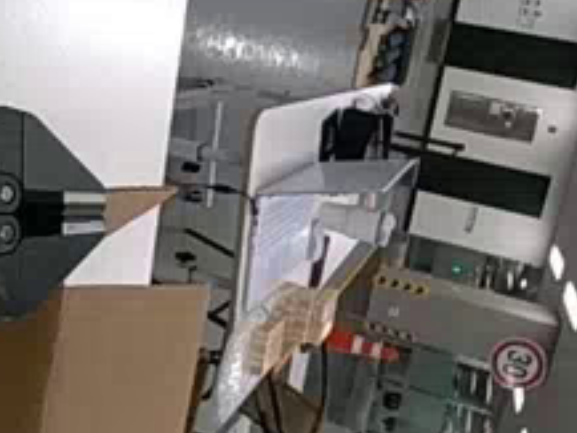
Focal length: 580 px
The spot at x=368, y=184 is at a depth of 1048 millimetres.
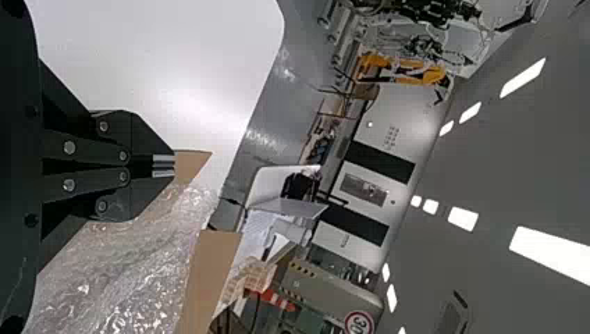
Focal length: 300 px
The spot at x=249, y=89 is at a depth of 519 millimetres.
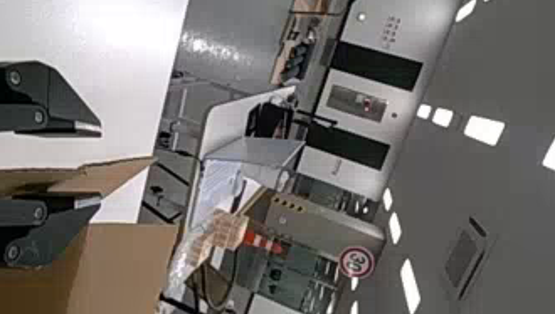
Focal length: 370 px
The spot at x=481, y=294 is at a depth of 3446 millimetres.
